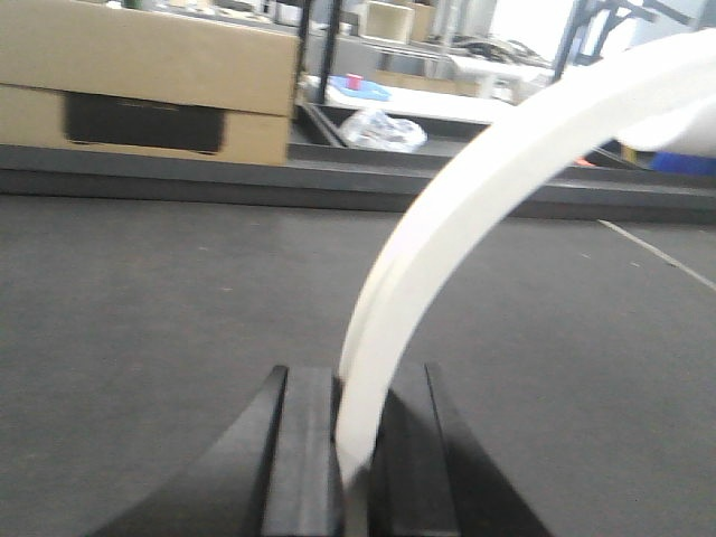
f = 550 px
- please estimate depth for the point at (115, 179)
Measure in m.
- It's 0.877 m away.
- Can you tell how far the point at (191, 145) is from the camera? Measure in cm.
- 91.3 cm, roughly.
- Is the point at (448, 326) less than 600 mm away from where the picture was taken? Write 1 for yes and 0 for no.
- 0
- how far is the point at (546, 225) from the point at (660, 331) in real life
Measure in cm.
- I get 35.9 cm.
